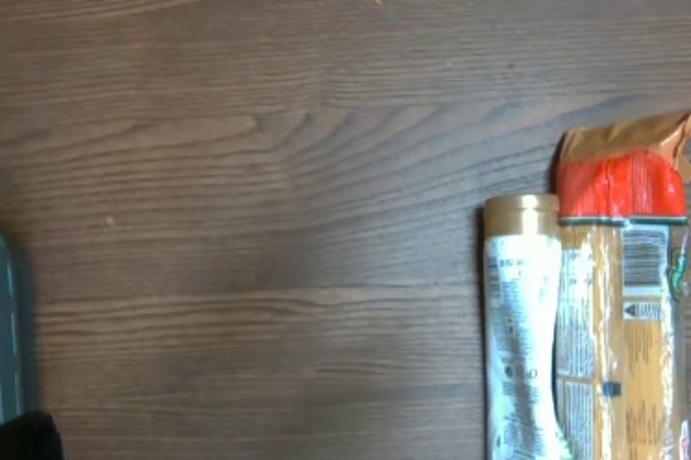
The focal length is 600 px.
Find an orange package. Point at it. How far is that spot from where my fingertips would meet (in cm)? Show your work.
Where the fingertips would meet: at (365, 447), depth ≈ 9.5 cm
Orange package: at (625, 169), depth ≈ 37.0 cm
Ahead = object depth - fingertip depth = 37.0 - 9.5 = 27.5 cm
Right of the fingertips ≈ 15.7 cm
Down from the fingertips ≈ -7.4 cm
Total distance = √(ahead² + right² + down²) = √(27.5² + 15.7² + (-7.4)²) = 32.5 cm
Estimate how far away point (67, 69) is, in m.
0.430
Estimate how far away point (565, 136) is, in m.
0.413
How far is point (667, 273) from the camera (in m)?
0.357
